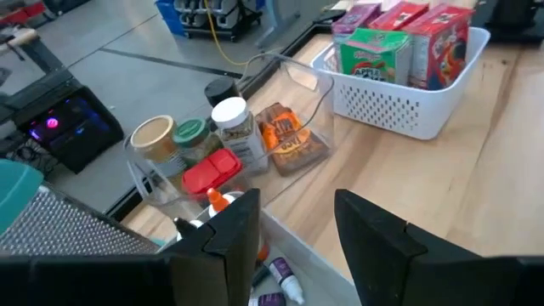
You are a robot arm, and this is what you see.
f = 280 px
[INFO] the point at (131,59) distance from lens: 137 in
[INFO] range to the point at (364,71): 14 in
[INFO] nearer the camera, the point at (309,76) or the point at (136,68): the point at (309,76)
